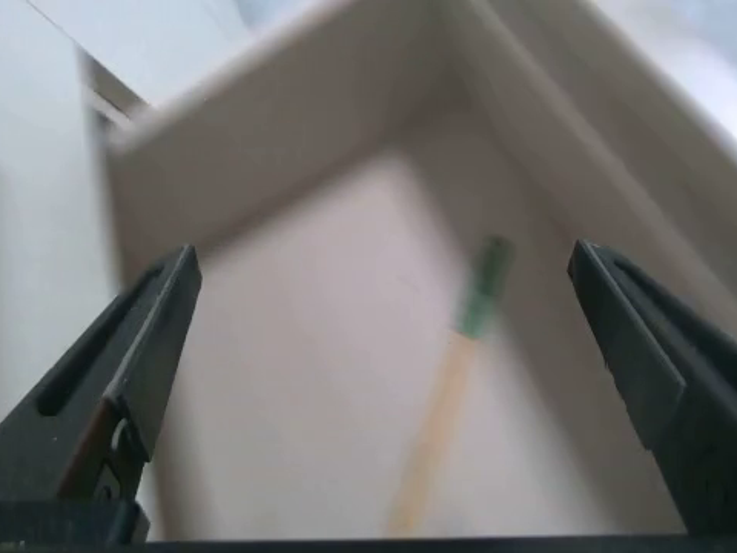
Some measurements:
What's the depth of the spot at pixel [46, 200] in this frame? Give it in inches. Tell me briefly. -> Somewhere near 8.6 in.
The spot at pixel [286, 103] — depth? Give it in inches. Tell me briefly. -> Roughly 12.9 in from the viewpoint.
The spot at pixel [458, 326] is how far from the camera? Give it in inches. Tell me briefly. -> Approximately 12.6 in.
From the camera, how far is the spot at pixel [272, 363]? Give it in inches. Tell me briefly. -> The depth is 13.9 in.
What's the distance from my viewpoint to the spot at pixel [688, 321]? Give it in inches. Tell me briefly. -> Approximately 3.9 in.
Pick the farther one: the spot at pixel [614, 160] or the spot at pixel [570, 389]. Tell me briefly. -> The spot at pixel [570, 389].
